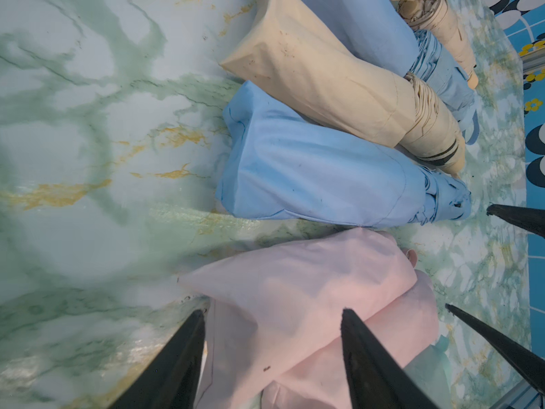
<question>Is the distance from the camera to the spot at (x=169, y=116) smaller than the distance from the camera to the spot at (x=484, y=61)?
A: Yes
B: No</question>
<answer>A</answer>
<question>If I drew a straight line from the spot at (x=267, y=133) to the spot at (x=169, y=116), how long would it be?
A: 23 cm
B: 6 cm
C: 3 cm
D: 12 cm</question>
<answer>B</answer>
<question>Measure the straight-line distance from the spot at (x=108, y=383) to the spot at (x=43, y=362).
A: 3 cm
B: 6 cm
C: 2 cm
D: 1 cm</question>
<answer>A</answer>
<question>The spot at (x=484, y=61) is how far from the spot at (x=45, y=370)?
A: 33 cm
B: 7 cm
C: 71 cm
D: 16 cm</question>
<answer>C</answer>
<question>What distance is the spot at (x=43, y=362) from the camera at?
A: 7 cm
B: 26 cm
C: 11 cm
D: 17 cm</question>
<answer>C</answer>
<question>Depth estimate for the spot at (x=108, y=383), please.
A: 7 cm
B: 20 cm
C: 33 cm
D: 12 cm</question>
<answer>D</answer>
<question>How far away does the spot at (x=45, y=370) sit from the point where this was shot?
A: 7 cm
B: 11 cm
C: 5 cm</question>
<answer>B</answer>
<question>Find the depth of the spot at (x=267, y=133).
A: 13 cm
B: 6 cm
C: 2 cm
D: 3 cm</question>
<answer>A</answer>
